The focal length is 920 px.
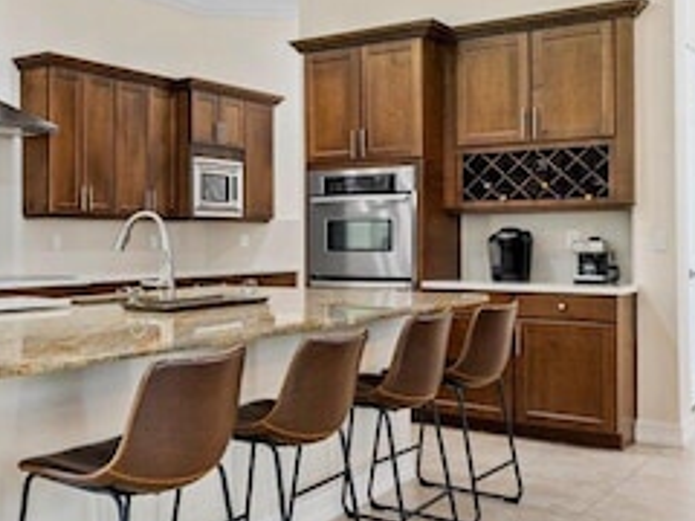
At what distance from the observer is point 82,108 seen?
245 inches

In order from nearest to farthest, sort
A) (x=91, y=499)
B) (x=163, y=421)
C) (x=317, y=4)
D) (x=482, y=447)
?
(x=163, y=421) → (x=91, y=499) → (x=482, y=447) → (x=317, y=4)

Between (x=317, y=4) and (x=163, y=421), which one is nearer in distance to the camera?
(x=163, y=421)

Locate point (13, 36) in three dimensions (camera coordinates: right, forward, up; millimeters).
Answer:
(-2287, 6042, 1553)

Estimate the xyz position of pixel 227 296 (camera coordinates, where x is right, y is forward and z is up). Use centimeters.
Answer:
(-49, 369, -15)

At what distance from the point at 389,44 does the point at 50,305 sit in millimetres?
3385

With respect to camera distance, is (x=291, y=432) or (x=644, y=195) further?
(x=644, y=195)

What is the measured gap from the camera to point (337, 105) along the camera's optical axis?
20.1ft

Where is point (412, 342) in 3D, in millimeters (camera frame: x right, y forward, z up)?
(203, 3344, -287)

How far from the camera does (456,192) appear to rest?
6.08m

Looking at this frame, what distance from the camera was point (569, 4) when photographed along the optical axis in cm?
584

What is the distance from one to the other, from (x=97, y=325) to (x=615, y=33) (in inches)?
153

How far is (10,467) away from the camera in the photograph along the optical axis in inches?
91.3

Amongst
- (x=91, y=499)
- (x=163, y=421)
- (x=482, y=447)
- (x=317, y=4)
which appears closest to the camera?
(x=163, y=421)

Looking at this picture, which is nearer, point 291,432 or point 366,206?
point 291,432

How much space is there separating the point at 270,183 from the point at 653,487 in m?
4.49

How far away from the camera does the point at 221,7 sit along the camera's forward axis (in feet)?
26.7

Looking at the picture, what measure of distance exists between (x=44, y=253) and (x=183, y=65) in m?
2.34

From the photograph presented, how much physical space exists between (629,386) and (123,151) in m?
3.60

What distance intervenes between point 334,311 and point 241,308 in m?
0.34

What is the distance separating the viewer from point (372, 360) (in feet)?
13.9

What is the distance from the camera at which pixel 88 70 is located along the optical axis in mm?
6275

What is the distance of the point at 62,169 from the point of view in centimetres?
611
